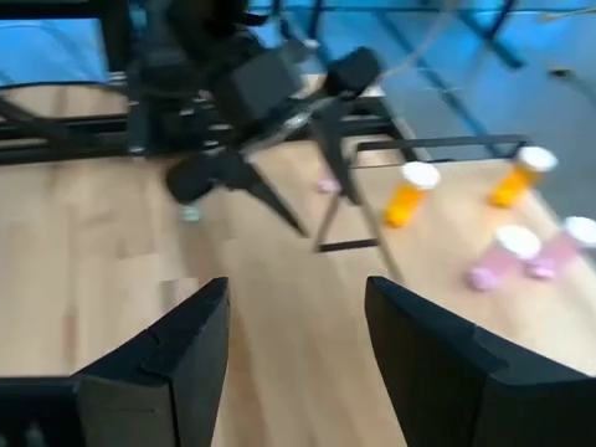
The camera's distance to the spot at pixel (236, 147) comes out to 31 centimetres.
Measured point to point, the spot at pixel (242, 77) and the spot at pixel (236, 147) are 6 centimetres apart.
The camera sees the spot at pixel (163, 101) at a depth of 54 centimetres.
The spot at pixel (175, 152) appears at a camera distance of 58 centimetres.
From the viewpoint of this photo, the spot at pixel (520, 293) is 36 centimetres away.
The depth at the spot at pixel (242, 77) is 26 centimetres.
